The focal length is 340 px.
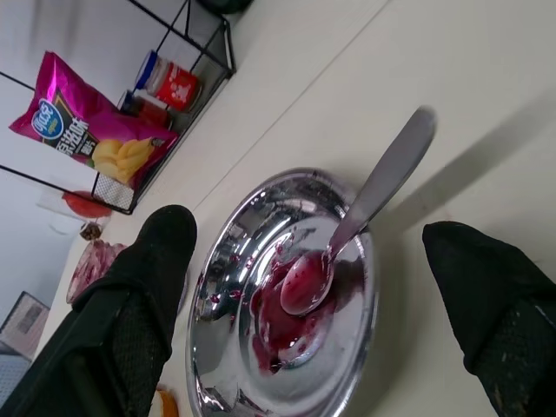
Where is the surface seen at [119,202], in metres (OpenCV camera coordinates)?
(-0.275, -0.009, 0.605)

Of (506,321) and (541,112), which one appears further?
(541,112)

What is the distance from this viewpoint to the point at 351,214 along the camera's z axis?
0.151m

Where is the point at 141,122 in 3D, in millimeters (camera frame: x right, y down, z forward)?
(-193, -125, 495)

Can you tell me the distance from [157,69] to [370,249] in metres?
0.442

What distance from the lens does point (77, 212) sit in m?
0.656

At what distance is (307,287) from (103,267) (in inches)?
7.40

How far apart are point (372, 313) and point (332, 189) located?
0.067 m

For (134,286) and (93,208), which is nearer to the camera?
(134,286)

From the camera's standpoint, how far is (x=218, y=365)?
0.206m

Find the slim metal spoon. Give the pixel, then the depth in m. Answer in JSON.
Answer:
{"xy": [366, 218], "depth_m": 0.145}

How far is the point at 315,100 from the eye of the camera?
10.16 inches

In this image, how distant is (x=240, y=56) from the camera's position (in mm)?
446

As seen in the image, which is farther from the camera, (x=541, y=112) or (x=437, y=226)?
(x=541, y=112)

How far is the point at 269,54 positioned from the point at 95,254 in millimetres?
267

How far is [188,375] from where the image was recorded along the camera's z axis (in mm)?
206

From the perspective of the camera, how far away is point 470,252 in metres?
0.077

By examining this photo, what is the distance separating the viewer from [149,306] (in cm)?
6.8
